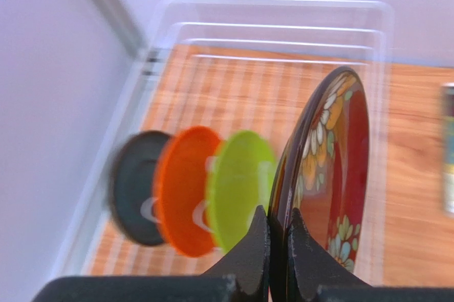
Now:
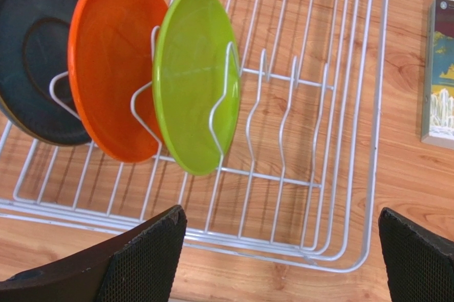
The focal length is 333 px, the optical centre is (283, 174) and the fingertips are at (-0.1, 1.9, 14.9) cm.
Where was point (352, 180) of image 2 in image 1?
[383, 257]
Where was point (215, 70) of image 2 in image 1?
[256, 175]
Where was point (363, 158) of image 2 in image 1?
[391, 236]
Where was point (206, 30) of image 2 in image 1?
[250, 155]
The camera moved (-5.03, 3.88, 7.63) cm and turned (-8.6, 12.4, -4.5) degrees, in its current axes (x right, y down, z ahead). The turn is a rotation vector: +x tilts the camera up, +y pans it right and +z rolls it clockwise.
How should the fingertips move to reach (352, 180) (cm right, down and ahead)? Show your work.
Same point in image 1: (383, 257)
Lens distortion: small
Without the rotation = (383, 257) rotated by (8.6, -12.4, 4.5) degrees = (302, 208)
Disparity in x = 302 − 352 = -50 px
Pixels from centre = 302 − 283 = 19 px
Depth = (focal length × move right − pixels from centre × move ahead) / disparity = (333 × (-5.03) − 19 × 7.63) / (-50) = (-1674.99 − 144.97) / (-50) = -1819.96 / (-50) = 36.4 cm
Right of the camera = (x − centre x) × depth / focal length = (352 − 283) × 36.4 / 333 = 7.5 cm
Down from the camera = (y − centre y) × depth / focal length = (180 − 174) × 36.4 / 333 = 0.7 cm
Offset = (right, down, depth) − fingertips = (7.5, 0.7, 36.4) − (-0.1, 1.9, 14.9) = (7.6, -1.2, 21.5) cm
Is that point where the fingertips would close? no
